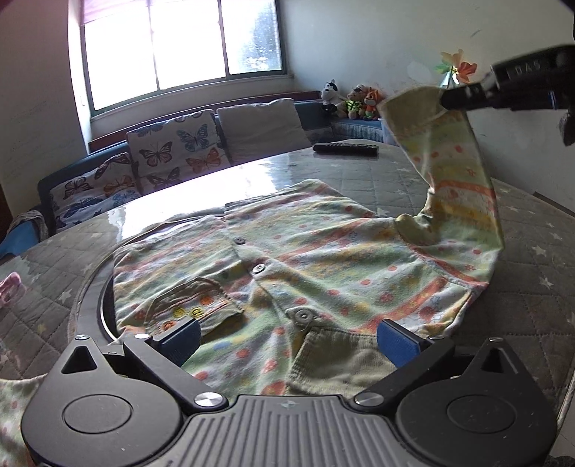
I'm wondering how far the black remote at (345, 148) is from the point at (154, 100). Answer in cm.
~223.1 cm
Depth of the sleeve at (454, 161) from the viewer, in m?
~0.228 m
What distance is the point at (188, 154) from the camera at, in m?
~1.646 m
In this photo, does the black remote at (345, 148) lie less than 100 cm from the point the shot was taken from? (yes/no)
yes
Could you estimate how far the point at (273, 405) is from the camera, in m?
~0.054 m
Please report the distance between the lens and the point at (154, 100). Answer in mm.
~2098 mm
